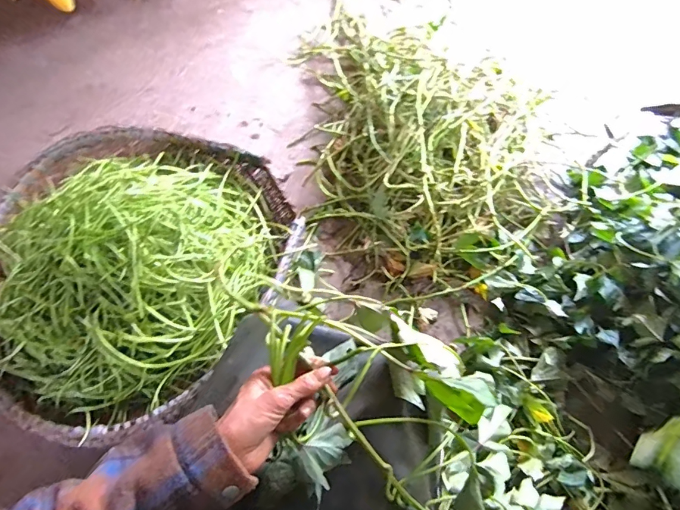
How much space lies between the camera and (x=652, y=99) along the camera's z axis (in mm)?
1238

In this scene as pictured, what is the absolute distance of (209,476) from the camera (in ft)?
1.13

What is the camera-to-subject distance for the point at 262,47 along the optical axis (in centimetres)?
139.1

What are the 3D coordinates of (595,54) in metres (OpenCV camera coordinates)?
(0.824, -0.642, 1.380)

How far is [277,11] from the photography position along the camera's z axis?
4.783 feet

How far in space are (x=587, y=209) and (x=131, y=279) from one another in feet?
3.34

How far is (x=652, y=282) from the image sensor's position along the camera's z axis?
32.11 inches

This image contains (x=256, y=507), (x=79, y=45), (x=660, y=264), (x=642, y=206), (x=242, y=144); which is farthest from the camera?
(x=79, y=45)

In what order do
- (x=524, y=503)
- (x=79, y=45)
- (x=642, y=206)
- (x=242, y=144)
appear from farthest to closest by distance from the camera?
(x=79, y=45), (x=242, y=144), (x=642, y=206), (x=524, y=503)

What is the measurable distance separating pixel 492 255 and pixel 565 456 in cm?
46.6

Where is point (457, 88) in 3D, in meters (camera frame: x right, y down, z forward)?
(0.298, -0.419, 1.092)

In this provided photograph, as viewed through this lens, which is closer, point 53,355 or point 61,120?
point 53,355

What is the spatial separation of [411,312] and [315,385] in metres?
0.61

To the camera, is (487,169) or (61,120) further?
(61,120)

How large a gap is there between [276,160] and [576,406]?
3.243 feet

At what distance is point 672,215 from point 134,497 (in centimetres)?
103.4

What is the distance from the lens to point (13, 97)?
4.459ft

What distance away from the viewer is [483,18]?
1.47 metres

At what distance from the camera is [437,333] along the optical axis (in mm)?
1006

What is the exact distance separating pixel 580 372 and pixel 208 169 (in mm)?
983

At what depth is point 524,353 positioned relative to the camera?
36.19 inches

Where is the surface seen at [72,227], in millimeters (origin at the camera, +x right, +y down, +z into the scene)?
(-508, -50, 830)

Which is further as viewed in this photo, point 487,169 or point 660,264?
point 487,169
